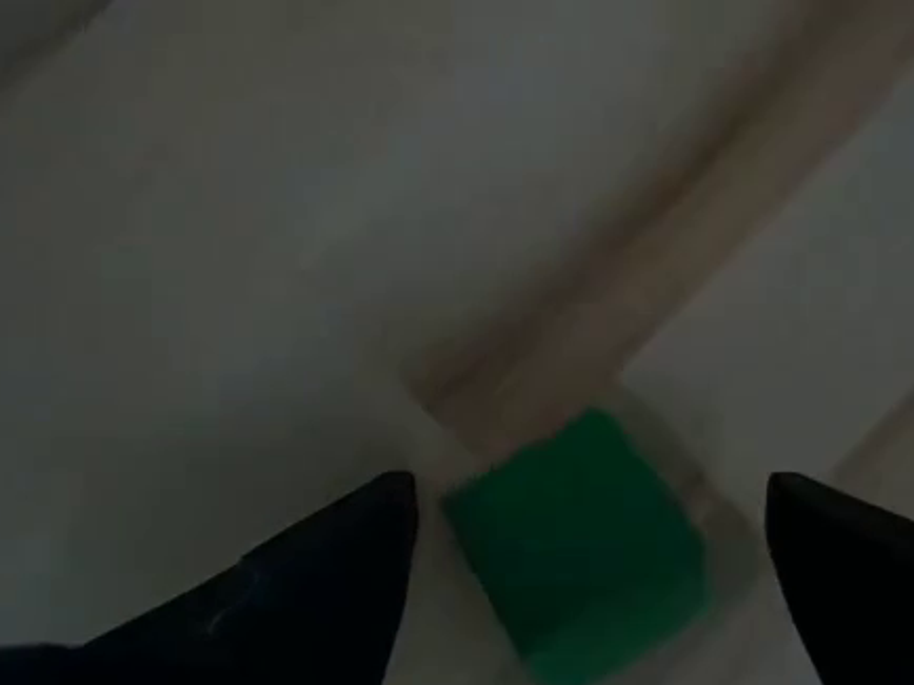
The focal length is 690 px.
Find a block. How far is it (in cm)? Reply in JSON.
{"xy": [573, 553], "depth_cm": 10.5}
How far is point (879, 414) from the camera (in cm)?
12.1
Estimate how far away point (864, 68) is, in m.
0.117
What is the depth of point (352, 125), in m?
0.104
